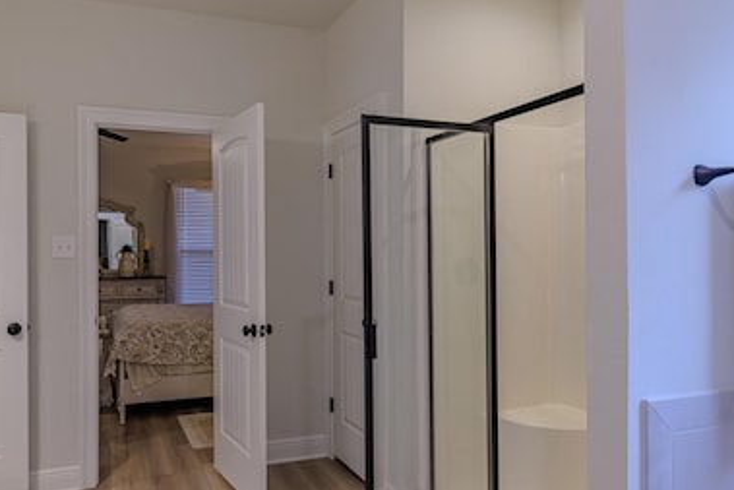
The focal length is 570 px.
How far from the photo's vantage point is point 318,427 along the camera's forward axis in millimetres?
3623

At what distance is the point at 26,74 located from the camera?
293 centimetres

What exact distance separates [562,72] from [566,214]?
83 cm

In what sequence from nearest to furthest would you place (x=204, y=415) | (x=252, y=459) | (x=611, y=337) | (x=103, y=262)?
(x=611, y=337)
(x=252, y=459)
(x=204, y=415)
(x=103, y=262)

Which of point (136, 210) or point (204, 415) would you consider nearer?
point (204, 415)

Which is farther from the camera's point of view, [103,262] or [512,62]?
[103,262]

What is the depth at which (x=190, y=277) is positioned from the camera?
695 cm

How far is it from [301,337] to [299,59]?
5.89 feet

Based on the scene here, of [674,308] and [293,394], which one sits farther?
[293,394]

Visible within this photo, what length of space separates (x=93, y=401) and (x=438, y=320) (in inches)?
76.1

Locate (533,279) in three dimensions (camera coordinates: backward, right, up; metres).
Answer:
(-2.83, 0.78, -0.17)

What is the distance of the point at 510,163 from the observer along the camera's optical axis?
272cm

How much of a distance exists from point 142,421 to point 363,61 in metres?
3.12

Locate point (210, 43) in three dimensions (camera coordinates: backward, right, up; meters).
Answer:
(-3.38, -0.97, 1.23)

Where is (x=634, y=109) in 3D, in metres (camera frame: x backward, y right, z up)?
(-1.35, 0.59, 0.30)

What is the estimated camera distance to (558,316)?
9.48ft

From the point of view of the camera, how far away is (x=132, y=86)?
10.4ft

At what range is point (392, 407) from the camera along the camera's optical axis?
2.63 m

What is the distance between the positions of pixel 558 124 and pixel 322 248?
155 cm

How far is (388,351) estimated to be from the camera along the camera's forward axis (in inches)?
104

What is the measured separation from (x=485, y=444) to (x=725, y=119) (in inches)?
66.9

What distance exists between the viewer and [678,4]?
142cm

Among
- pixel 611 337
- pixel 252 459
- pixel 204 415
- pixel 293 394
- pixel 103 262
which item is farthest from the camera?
pixel 103 262
